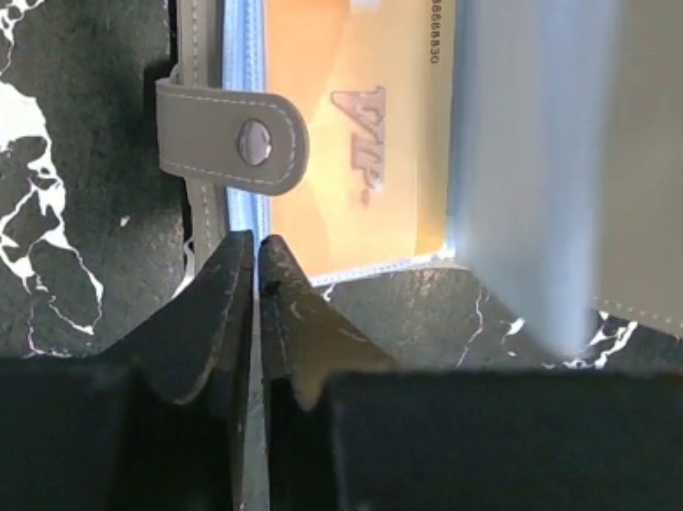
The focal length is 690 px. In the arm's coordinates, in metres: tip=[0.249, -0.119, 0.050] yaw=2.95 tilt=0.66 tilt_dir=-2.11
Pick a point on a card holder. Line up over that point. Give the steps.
Card holder: pixel (633, 42)
Going straight down, the gripper lands at: (225, 203)
Gap right in the image ≈ 0.094 m
Gap up in the image ≈ 0.044 m
Image right, in the arm's axes = (cos(yaw), sin(yaw)) = (cos(2.95), sin(2.95)) = (-0.982, 0.190)
Image up, in the arm's axes = (-sin(yaw), cos(yaw)) = (-0.190, -0.982)
Move = gap right × image right + gap up × image up = 0.094 × (-0.982, 0.190) + 0.044 × (-0.190, -0.982) = (-0.101, -0.025) m
Target = tip + move = (0.249, -0.119) + (-0.101, -0.025) = (0.148, -0.144) m
Distance to move = √((-0.101)² + (-0.025)²) = 0.104 m
Lined up already (within 0.02 m)? 0.104 ≥ 0.02, so no
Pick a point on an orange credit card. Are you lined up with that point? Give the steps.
Orange credit card: pixel (359, 21)
Going straight down, the gripper lands at: (225, 203)
Gap right in the image ≈ 0.033 m
Gap up in the image ≈ 0.047 m
Image right, in the arm's axes = (cos(yaw), sin(yaw)) = (cos(2.95), sin(2.95)) = (-0.982, 0.190)
Image up, in the arm's axes = (-sin(yaw), cos(yaw)) = (-0.190, -0.982)
Move = gap right × image right + gap up × image up = 0.033 × (-0.982, 0.190) + 0.047 × (-0.190, -0.982) = (-0.041, -0.040) m
Target = tip + move = (0.249, -0.119) + (-0.041, -0.040) = (0.208, -0.159) m
Distance to move = √((-0.041)² + (-0.040)²) = 0.057 m
Lined up (within 0.02 m)? 0.057 ≥ 0.02, so no
